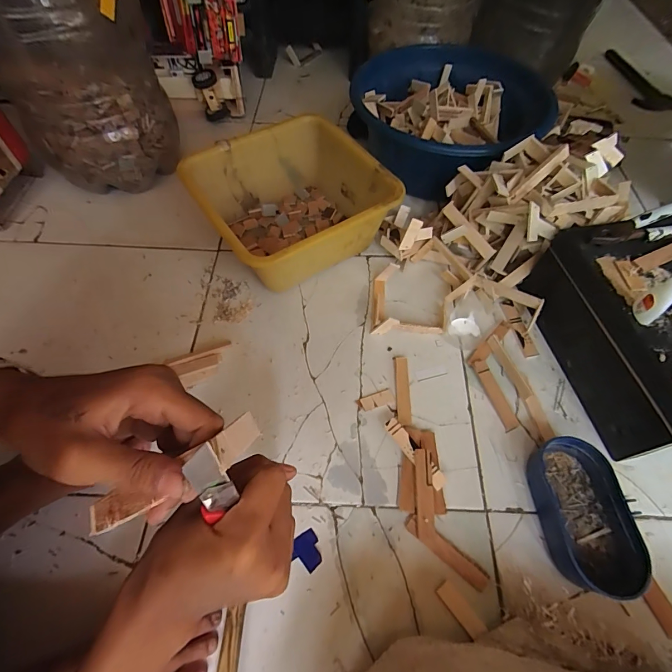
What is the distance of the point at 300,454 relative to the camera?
1.560 feet

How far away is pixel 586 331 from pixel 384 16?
76.5cm

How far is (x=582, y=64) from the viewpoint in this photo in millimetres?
955

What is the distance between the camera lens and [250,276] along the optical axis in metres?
0.614

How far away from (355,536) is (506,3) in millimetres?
1000

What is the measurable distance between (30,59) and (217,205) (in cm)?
29.2

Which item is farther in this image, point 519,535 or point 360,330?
point 360,330

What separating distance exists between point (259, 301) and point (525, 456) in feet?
1.425

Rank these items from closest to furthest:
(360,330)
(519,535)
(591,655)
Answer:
1. (591,655)
2. (519,535)
3. (360,330)

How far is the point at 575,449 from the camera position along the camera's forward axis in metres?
0.449

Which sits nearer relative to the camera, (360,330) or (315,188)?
(360,330)

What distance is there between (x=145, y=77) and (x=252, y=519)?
69.8cm

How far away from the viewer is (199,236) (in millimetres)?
658

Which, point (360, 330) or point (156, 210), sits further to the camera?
point (156, 210)

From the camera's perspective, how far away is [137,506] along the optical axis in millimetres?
221

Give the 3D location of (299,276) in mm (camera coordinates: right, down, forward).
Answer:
(-57, -93, 582)

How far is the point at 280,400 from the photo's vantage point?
1.690 ft

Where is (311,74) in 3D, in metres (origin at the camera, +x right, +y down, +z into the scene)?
(-0.061, -0.657, 0.935)

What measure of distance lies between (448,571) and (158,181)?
785 mm

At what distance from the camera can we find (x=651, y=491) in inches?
17.84

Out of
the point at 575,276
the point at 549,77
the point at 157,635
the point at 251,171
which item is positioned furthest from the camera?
the point at 549,77

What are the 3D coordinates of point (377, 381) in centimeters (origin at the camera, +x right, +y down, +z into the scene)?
(5.8, 6.5, 52.4)

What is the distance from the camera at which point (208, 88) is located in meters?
0.759
